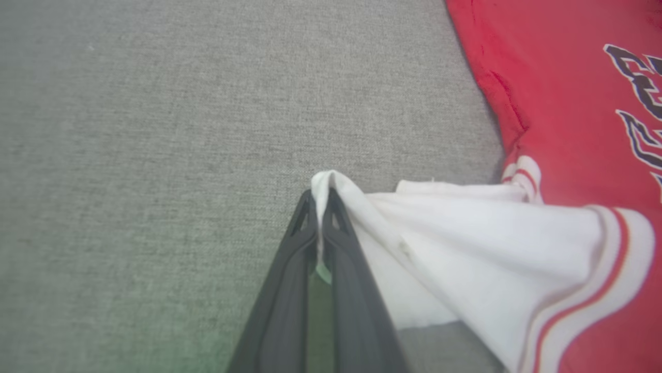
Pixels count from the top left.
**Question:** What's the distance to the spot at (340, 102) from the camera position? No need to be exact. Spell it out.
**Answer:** five inches

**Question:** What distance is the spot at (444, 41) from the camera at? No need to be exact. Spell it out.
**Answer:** seven inches

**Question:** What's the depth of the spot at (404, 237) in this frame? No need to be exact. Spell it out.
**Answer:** four inches

